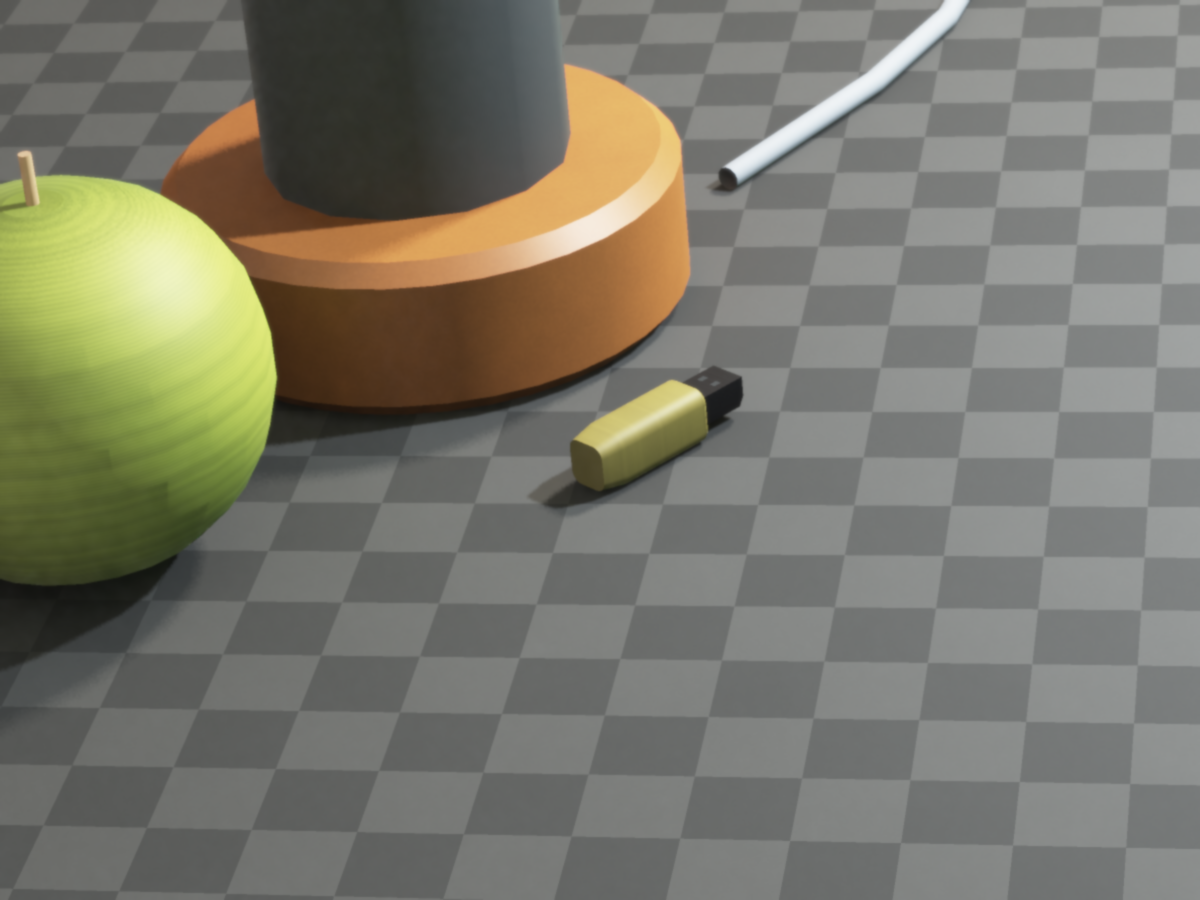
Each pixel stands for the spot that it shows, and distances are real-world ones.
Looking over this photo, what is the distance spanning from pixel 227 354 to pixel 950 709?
15.0 cm

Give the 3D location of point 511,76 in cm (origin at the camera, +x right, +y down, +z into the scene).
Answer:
(-1.8, -7.6, 79.7)

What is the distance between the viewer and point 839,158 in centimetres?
89.4

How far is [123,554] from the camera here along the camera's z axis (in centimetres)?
72.9

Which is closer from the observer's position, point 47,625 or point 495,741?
point 495,741

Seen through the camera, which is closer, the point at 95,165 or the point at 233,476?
the point at 233,476

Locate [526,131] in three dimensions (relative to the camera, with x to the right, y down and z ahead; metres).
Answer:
(-0.015, -0.066, 0.806)

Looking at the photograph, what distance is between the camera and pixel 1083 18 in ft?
3.126

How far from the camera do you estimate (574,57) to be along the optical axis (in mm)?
958

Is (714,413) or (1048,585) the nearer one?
(1048,585)

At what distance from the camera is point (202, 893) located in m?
0.660

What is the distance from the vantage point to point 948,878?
2.119ft

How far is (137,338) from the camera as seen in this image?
713 millimetres

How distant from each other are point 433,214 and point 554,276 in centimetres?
3.0

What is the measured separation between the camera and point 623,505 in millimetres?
763

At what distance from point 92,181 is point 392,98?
0.076 metres

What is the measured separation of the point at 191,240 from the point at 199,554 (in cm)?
6.6
